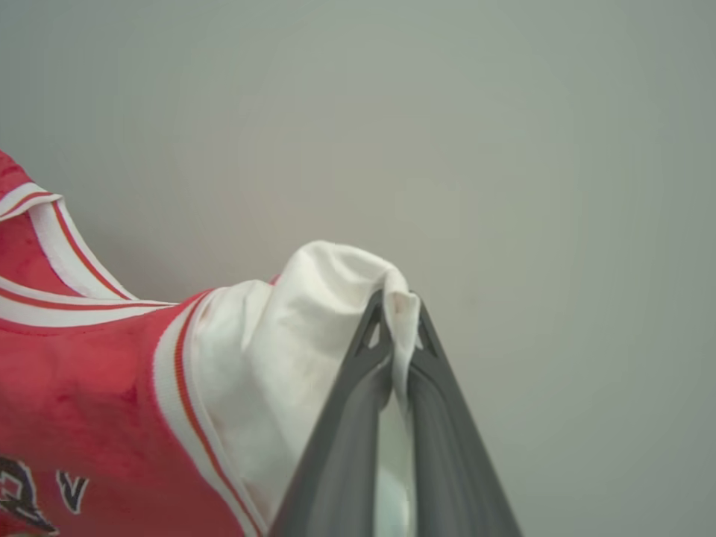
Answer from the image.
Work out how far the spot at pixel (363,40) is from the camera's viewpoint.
about 10.3 in
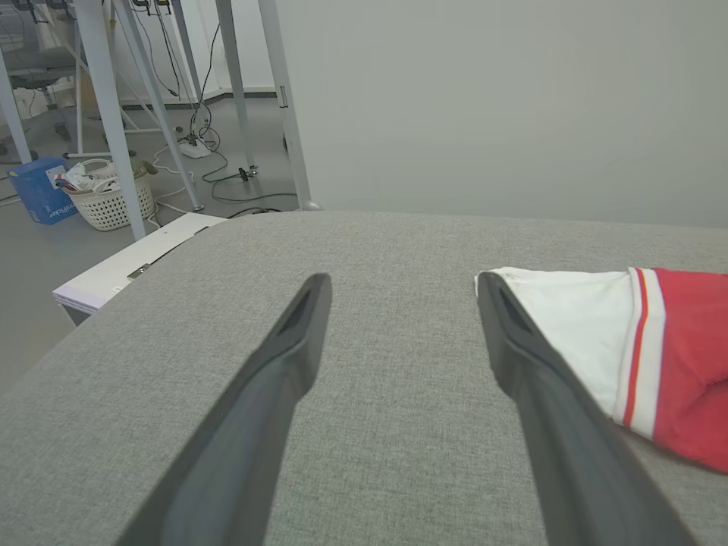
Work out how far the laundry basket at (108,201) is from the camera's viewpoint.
about 47.1 in
